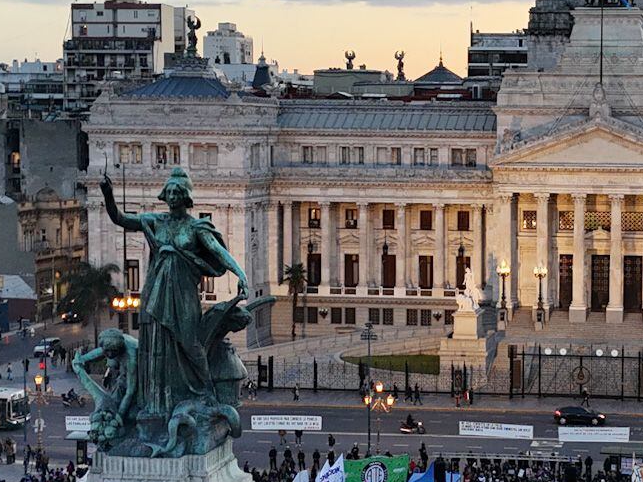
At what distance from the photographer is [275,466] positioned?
51.0m

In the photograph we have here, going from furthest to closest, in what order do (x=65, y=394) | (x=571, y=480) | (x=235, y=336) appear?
(x=235, y=336) → (x=65, y=394) → (x=571, y=480)

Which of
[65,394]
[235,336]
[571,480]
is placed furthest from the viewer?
[235,336]

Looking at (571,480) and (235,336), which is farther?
(235,336)

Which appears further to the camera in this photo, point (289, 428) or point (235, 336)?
point (235, 336)

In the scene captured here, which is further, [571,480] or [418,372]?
[418,372]

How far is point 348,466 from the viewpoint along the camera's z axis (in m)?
41.8

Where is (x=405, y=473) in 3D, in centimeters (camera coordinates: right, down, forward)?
(231, 636, 4108)

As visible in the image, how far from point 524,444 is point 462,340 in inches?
551

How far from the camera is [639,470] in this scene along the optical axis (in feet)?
136

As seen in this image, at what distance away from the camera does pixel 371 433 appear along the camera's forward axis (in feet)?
194

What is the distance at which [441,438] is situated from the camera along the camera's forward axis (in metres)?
59.3

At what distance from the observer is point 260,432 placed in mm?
62399

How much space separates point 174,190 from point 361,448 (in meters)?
39.0

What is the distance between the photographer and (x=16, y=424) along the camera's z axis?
6279cm

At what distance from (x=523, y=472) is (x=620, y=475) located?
4528 millimetres

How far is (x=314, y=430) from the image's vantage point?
185 feet

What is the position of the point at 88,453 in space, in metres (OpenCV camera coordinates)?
(-8.14, 7.56, 54.92)

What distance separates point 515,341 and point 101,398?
2180 inches

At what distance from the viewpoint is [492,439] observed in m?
58.8

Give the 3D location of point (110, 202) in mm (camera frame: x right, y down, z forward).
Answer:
(-2460, -453, 18322)

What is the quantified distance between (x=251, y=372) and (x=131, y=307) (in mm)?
10281

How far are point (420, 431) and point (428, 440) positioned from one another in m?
1.04
